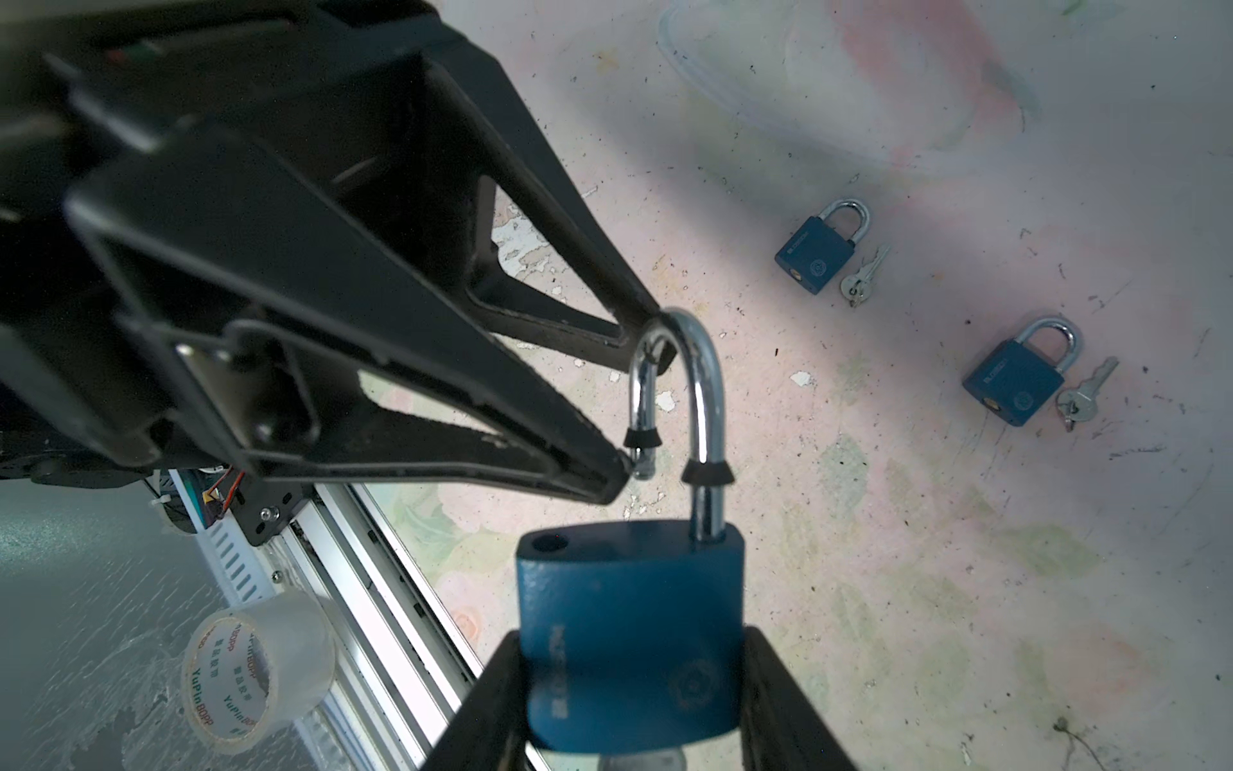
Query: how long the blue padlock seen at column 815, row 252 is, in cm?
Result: 7.1
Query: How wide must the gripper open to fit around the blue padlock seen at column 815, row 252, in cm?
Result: 3.7
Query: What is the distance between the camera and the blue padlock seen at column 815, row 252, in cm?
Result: 29.3
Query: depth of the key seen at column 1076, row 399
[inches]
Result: 10.3
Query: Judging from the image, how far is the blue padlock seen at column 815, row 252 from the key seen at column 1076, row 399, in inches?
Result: 6.8
